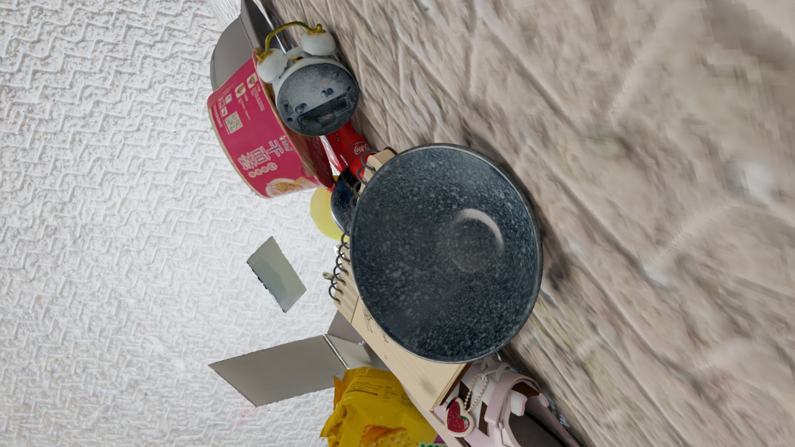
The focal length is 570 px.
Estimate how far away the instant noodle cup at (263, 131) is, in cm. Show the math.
Opposite edges: (240, 67), (330, 188)
Real size ≈ 17.5 cm
Apparent size = √((330 - 240)² + (188 - 67)²) = 151 px
Depth = focal length · real size / apparent size = 570 · 17.5 / 151 = 66.1 cm
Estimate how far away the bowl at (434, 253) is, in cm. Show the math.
Opposite edges: (445, 143), (445, 363)
Real size ≈ 14.4 cm
Apparent size = 363 - 143 = 220 px
Depth = focal length · real size / apparent size = 570 · 14.4 / 220 = 37.3 cm
